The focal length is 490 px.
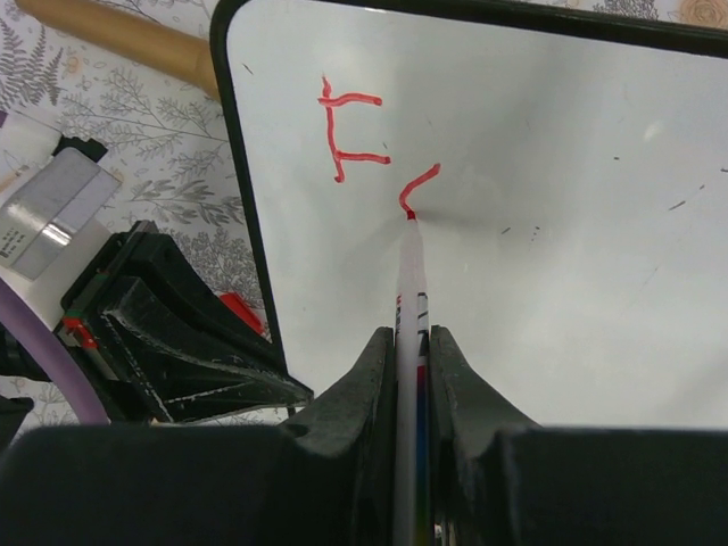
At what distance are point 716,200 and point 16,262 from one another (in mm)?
255

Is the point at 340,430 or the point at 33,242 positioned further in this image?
the point at 33,242

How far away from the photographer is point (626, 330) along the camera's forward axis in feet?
0.633

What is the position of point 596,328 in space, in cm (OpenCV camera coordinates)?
(9.8, 2.3, 19.7)

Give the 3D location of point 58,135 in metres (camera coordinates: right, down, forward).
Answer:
(-0.128, -0.058, 0.221)

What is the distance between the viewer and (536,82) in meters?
0.142

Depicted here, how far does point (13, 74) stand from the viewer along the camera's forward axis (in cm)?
44.5

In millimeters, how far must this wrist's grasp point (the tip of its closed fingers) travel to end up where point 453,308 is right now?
70

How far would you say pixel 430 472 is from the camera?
9.1 centimetres

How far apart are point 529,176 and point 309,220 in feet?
0.293

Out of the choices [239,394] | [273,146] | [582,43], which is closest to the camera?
[582,43]

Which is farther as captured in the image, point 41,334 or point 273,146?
point 273,146

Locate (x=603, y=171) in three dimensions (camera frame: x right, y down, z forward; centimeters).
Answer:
(7.8, -3.3, 15.3)

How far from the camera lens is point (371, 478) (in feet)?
0.224

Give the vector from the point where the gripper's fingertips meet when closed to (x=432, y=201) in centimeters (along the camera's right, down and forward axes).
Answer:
(1.1, -4.6, 3.3)

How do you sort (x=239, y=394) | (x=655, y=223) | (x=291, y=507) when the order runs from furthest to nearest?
(x=239, y=394)
(x=655, y=223)
(x=291, y=507)

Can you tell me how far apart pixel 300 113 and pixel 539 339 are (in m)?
0.136

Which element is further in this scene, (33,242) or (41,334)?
(33,242)

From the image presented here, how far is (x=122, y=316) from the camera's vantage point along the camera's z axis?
23.1cm

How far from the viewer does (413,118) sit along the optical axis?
0.162m

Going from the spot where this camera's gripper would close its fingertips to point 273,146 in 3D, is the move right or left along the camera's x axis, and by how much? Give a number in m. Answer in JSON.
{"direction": "left", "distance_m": 0.048}

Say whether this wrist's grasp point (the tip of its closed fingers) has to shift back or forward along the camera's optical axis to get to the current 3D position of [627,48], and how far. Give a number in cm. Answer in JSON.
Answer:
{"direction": "back", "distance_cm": 2.0}

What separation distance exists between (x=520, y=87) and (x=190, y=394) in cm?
23.2

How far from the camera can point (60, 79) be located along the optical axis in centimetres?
43.7

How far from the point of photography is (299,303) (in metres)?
0.241

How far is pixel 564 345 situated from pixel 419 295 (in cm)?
10.5

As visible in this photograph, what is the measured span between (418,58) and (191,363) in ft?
0.646
